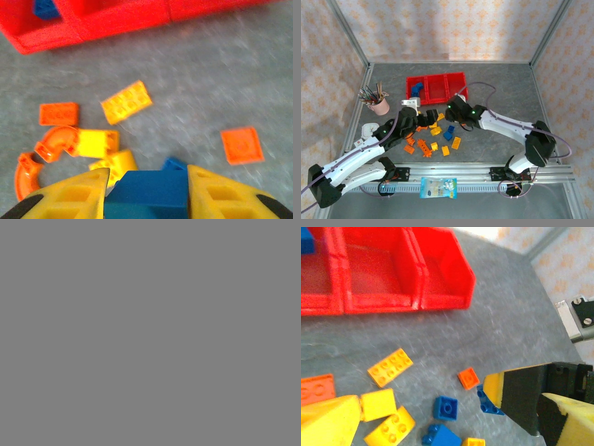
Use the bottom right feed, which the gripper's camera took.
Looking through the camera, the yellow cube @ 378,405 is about 22.5 cm away.
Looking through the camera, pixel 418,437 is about 25.9 cm away.
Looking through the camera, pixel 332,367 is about 24.6 cm away.
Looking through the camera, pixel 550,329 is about 58.3 cm away.
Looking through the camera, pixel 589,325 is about 14.8 cm away.
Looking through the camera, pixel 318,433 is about 6.7 cm away.
